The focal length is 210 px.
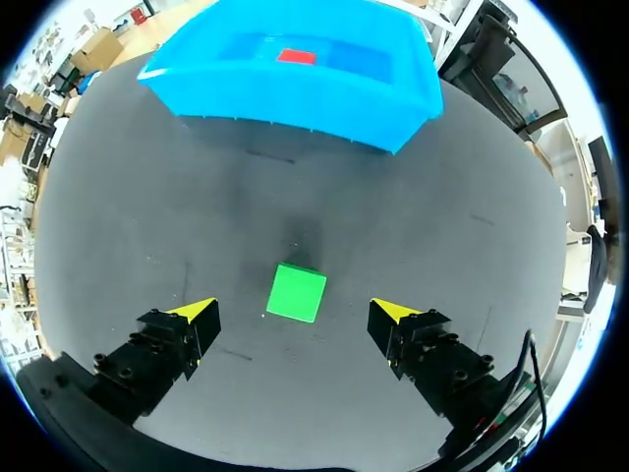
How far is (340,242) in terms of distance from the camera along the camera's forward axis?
5.70 inches

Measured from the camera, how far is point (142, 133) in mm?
157

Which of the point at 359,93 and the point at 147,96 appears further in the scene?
the point at 147,96

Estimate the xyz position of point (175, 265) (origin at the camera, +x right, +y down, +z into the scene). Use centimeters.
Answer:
(-10.2, 2.9, 14.3)

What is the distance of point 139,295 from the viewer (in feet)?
0.458

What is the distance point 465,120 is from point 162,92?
309 mm

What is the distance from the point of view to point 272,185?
15.0cm

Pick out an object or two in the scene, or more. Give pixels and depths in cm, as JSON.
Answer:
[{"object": "red cube", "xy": [297, 57], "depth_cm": 13.0}, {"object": "green cube", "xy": [297, 293], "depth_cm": 11.4}]

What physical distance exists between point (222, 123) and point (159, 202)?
88 millimetres

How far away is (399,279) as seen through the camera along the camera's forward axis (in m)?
0.141

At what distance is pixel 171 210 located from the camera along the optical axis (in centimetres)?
14.8

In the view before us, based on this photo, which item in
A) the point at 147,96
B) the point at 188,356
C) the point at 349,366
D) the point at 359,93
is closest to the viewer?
the point at 188,356

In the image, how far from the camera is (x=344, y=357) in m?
0.135

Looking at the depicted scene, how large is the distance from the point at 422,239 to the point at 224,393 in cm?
21.3

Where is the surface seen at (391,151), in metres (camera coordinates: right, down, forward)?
(0.074, -0.064, 0.153)

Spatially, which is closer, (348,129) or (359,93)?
(359,93)

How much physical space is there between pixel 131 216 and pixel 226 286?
0.393 ft

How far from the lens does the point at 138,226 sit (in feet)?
0.481
